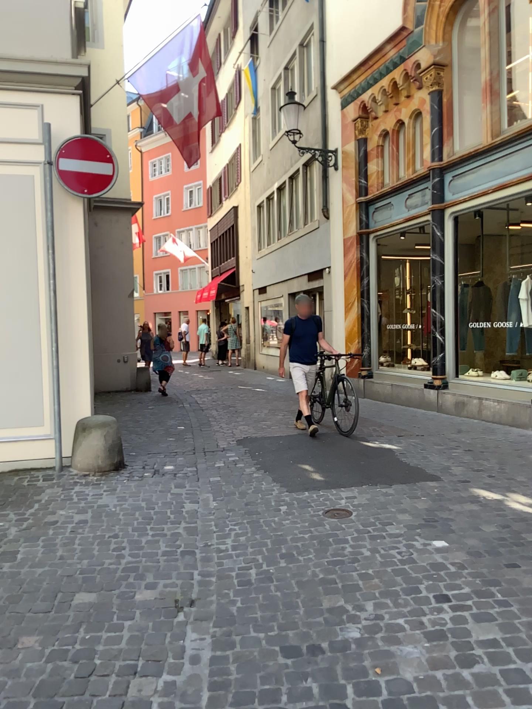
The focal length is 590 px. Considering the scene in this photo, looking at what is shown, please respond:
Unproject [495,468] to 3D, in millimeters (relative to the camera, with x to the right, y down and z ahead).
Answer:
(1919, 970, 4918)

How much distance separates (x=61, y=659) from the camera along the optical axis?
2.39 meters

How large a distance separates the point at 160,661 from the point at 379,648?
0.90 metres

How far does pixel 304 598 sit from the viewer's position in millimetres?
2854

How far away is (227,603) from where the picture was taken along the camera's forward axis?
2.84 m

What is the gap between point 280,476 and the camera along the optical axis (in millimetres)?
4945

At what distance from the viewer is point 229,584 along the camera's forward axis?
3.04 m

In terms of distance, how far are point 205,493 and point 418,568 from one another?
1.94 metres

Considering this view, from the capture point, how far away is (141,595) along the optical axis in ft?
9.63

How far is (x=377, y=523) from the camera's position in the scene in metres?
3.78

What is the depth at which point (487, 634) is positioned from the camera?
246 cm

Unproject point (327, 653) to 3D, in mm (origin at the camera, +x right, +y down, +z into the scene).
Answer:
(244, 1228, 2391)

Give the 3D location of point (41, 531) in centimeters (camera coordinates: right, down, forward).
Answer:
(-145, 115, 377)

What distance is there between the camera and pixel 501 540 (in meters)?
3.45
